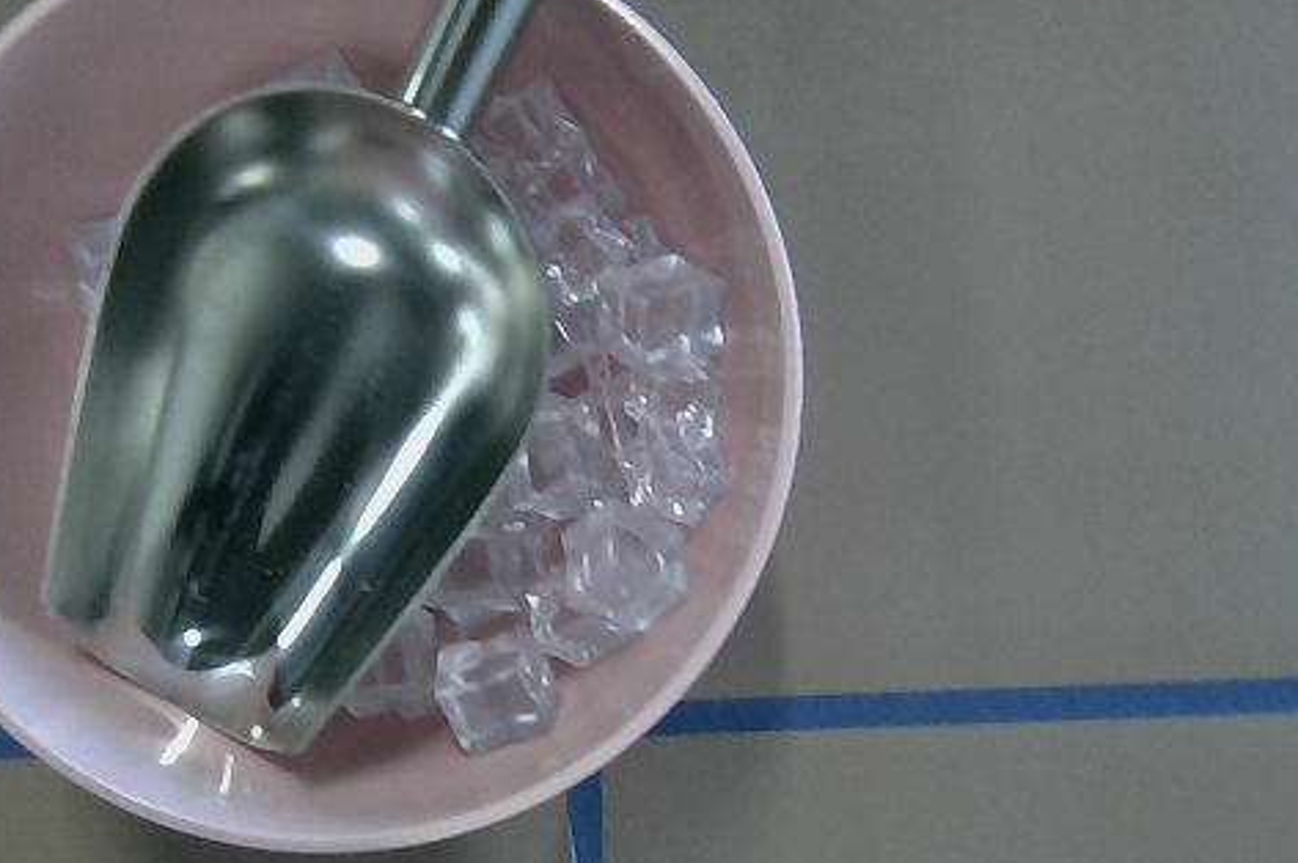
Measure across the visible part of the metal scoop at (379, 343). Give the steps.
True size ≈ 9.6 cm
Opposite edges: (111, 271), (541, 387)
Size in pixels = √((541 - 111)² + (387 - 271)²) = 445 px
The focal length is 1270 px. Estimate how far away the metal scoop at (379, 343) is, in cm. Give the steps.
Depth = focal length · true size / size in pixels = 1270 · 9.6 / 445 = 27.4 cm
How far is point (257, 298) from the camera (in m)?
0.275
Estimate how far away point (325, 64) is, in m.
0.312
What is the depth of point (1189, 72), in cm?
36.6
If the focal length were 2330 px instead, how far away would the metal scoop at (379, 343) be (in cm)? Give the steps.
Depth = focal length · true size / size in pixels = 2330 · 9.6 / 445 = 50.3 cm
